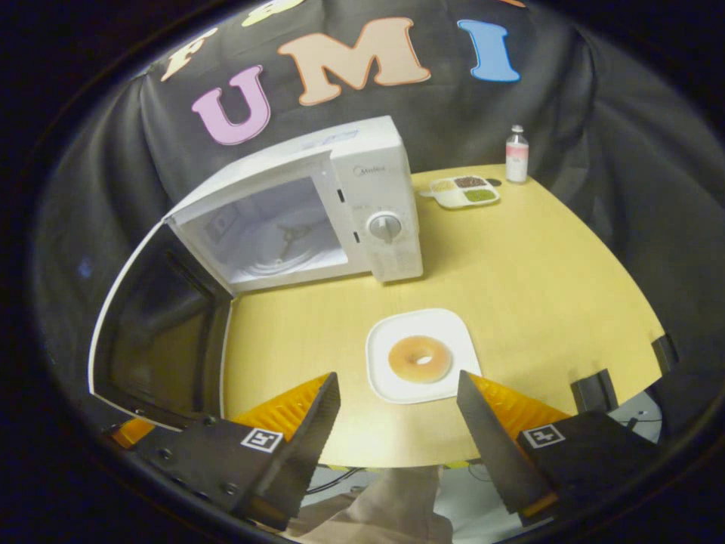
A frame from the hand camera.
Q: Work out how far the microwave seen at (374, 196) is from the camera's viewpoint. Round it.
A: Depth: 28 cm.
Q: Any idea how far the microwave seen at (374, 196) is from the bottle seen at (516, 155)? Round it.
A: The distance is about 49 cm.
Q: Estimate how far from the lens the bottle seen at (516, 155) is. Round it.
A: Somewhere near 47 cm.
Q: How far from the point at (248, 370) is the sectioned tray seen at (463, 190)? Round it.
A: Around 66 cm.
